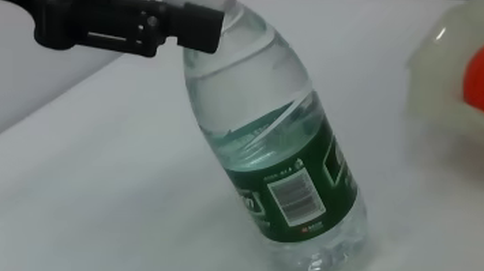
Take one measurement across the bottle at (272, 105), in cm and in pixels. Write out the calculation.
Physical span ≈ 6.2 cm
Edge pixels: (206, 138), (311, 86)
Span in the image = √((311 − 206)² + (138 − 86)²) = 117 px
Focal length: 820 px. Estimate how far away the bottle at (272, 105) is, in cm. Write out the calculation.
Depth = focal length × physical span / span in the image = 820 × 6.2 / 117 = 43.5 cm
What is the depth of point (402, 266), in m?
0.447
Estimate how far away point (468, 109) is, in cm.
46.1
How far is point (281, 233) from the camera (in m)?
0.465
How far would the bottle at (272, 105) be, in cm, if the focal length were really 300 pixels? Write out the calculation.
Depth = focal length × physical span / span in the image = 300 × 6.2 / 117 = 15.9 cm
